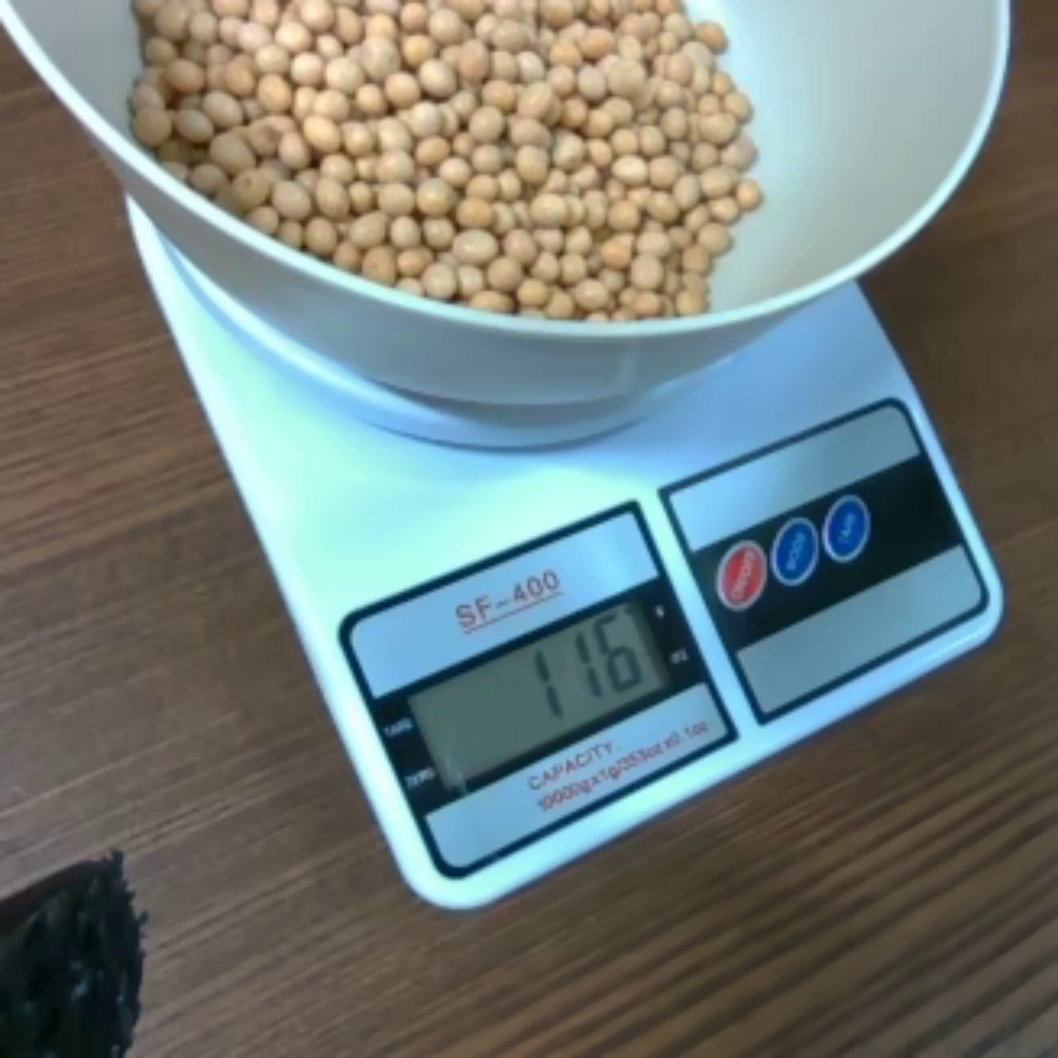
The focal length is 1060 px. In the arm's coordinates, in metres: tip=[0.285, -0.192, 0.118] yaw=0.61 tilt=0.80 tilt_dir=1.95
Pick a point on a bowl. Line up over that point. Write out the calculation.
Bowl: pixel (865, 56)
Going straight down, the gripper lands at: (497, 913)
Gap right in the image ≈ 0.059 m
Gap up in the image ≈ 0.166 m
Image right, in the arm's axes = (cos(yaw), sin(yaw)) = (cos(0.61), sin(0.61)) = (0.820, 0.573)
Image up, in the arm's axes = (-sin(yaw), cos(yaw)) = (-0.573, 0.820)
Move = gap right × image right + gap up × image up = 0.059 × (0.820, 0.573) + 0.166 × (-0.573, 0.820) = (-0.047, 0.170) m
New position = tip + move = (0.285, -0.192) + (-0.047, 0.170) = (0.238, -0.022) m
Length of the move = √((-0.047)² + 0.170²) = 0.176 m
Already lined up (within 0.02 m)? 0.176 ≥ 0.02, so no
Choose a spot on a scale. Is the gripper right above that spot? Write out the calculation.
Scale: pixel (616, 587)
Going straight down, the gripper lands at: (497, 913)
Gap right in the image ≈ 0.019 m
Gap up in the image ≈ 0.066 m
Image right, in the arm's axes = (cos(yaw), sin(yaw)) = (cos(0.61), sin(0.61)) = (0.820, 0.573)
Image up, in the arm's axes = (-sin(yaw), cos(yaw)) = (-0.573, 0.820)
Move = gap right × image right + gap up × image up = 0.019 × (0.820, 0.573) + 0.066 × (-0.573, 0.820) = (-0.022, 0.065) m
New position = tip + move = (0.285, -0.192) + (-0.022, 0.065) = (0.263, -0.127) m
Length of the move = √((-0.022)² + 0.065²) = 0.069 m
Lined up (within 0.02 m)? 0.069 ≥ 0.02, so no
